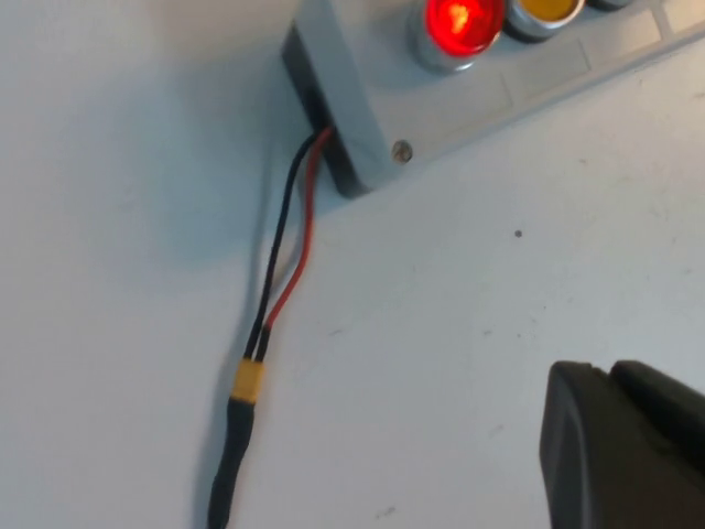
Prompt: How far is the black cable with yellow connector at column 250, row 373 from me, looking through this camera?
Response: around 10.5in

